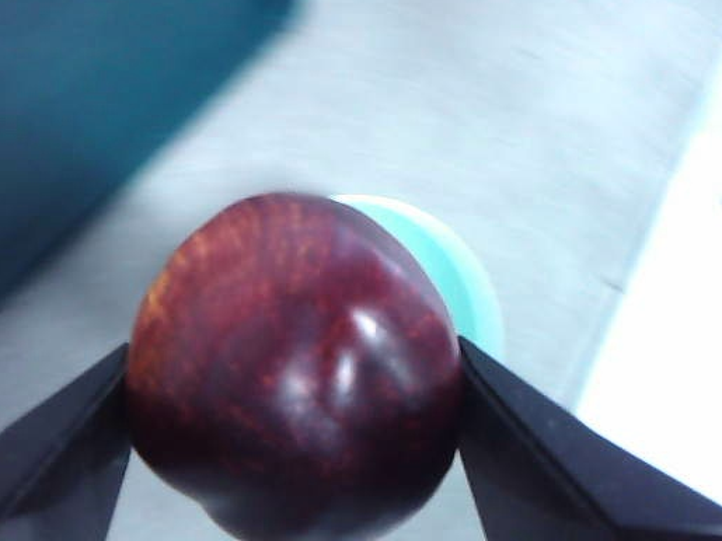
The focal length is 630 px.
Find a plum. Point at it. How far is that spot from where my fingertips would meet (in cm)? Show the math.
Where the fingertips would meet: at (301, 358), depth ~ 12.3 cm
Plum: at (296, 359), depth ~ 9.6 cm
Ahead = object depth - fingertip depth = 9.6 - 12.3 = -2.7 cm
Right of the fingertips ~ -0.1 cm
Down from the fingertips ~ -0.6 cm
Straight-line distance = sqrt(ahead**2 + right**2 + down**2) = sqrt((-2.7)**2 + (-0.1)**2 + (-0.6)**2) = 2.8 cm
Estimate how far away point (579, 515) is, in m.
0.07
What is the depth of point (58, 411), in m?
0.09
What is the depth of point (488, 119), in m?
0.40
